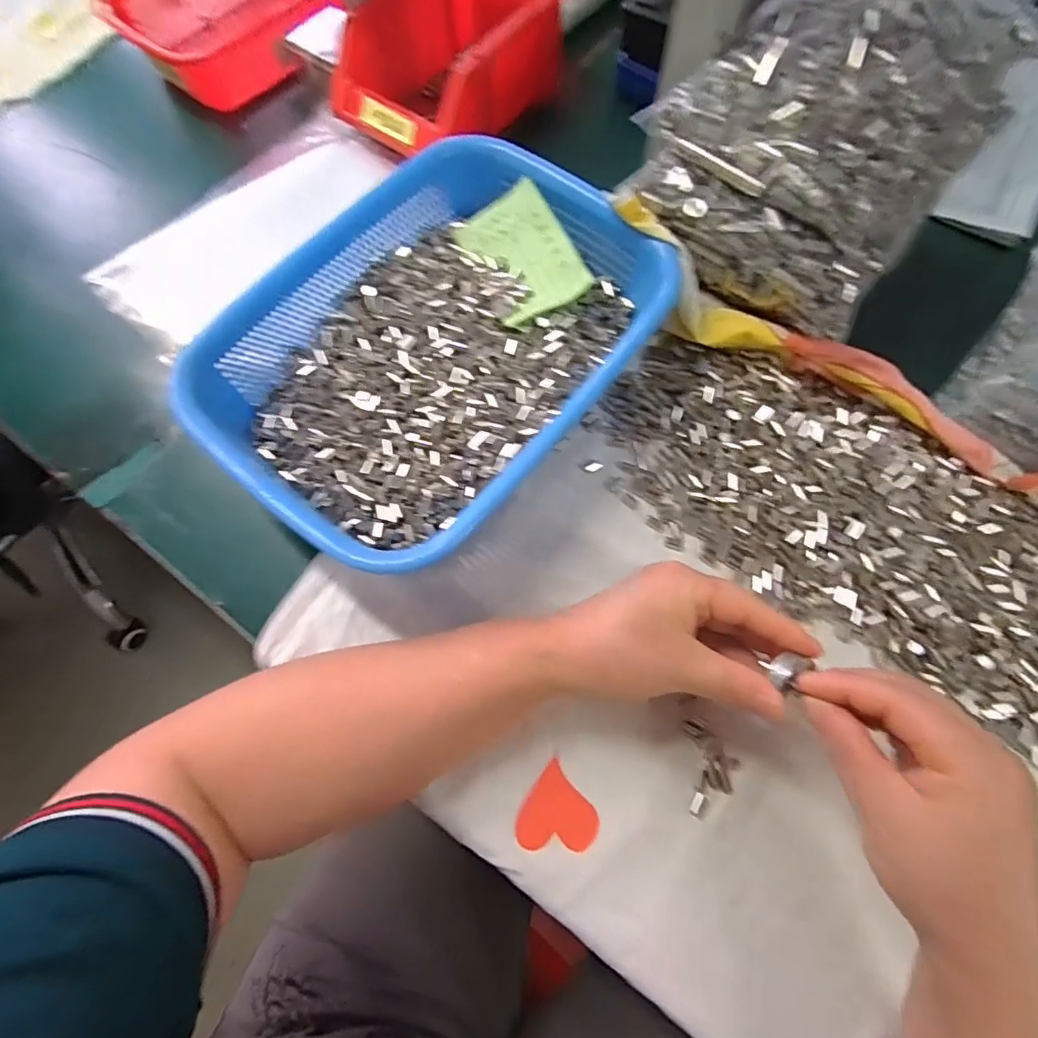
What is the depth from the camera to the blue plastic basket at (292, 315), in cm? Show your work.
Edge pixels: (272, 514), (599, 190)
True span across the view ≈ 30.3 cm
Span in pixels = √((599 - 272)² + (514 - 190)²) = 460 px
Focal length ≈ 530 px
Depth = focal length × true span / span in pixels = 530 × 30.3 / 460 = 34.9 cm
